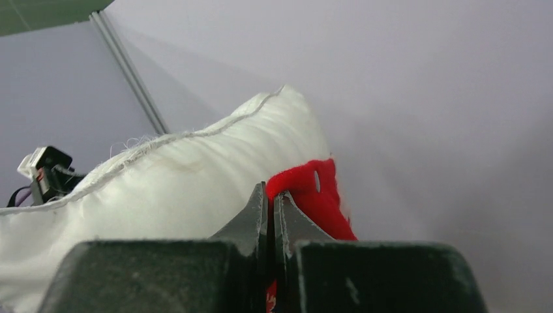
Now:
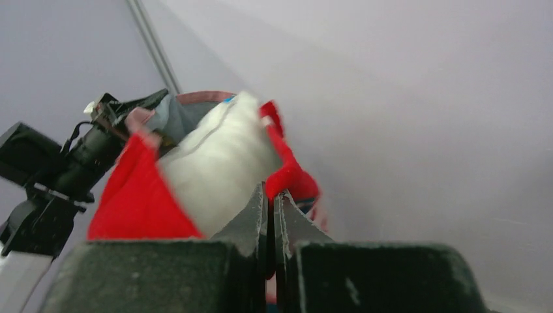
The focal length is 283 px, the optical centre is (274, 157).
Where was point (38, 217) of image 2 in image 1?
moved
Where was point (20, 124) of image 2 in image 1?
moved
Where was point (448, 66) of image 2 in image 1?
[391, 102]
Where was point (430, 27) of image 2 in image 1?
[371, 70]
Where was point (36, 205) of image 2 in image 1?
moved
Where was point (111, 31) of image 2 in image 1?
[100, 83]
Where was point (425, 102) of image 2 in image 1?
[379, 132]
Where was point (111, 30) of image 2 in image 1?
[99, 82]
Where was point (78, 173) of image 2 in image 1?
moved
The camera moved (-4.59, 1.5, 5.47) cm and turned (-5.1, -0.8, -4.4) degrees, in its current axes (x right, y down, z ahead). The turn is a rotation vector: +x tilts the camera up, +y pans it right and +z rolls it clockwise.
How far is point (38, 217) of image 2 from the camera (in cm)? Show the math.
Match in image 1: it moved, so can't triangulate
Depth ≈ 36.5 cm
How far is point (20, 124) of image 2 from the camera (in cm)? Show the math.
Match in image 1: it moved, so can't triangulate
Depth ≈ 35.6 cm
